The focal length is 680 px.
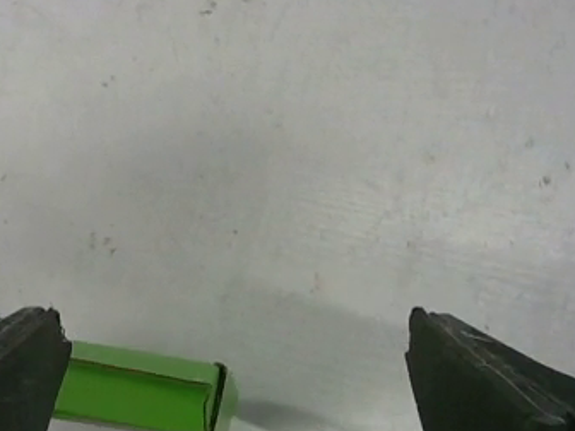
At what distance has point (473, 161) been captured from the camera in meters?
0.303

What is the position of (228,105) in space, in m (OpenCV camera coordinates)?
(-0.033, -0.060, 0.367)

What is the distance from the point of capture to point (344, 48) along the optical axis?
0.343 meters

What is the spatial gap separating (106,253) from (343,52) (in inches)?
6.80

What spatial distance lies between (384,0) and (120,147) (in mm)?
171

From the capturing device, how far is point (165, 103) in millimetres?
386

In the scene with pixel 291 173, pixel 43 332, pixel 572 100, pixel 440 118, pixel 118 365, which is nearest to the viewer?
pixel 43 332

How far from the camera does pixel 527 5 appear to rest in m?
0.308

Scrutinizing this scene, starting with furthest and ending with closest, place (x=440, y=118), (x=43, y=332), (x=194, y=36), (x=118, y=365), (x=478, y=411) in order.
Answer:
1. (x=194, y=36)
2. (x=440, y=118)
3. (x=118, y=365)
4. (x=43, y=332)
5. (x=478, y=411)

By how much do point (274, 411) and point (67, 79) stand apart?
0.251 metres

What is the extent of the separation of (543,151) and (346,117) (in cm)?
9.2

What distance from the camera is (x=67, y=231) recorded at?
1.309 feet

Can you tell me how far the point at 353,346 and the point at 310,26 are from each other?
166 millimetres

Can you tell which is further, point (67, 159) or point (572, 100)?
point (67, 159)

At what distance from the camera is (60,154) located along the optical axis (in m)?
0.415

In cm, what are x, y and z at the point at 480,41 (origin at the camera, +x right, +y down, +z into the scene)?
(8.7, -7.9, 31.4)

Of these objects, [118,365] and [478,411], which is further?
[118,365]

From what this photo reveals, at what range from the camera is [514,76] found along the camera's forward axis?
0.996 feet

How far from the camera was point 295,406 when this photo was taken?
31.5 centimetres

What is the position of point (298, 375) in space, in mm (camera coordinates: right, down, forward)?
(5, 75, 317)

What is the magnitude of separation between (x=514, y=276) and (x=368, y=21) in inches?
5.67

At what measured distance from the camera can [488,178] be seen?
0.980ft

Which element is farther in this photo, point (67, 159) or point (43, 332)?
point (67, 159)
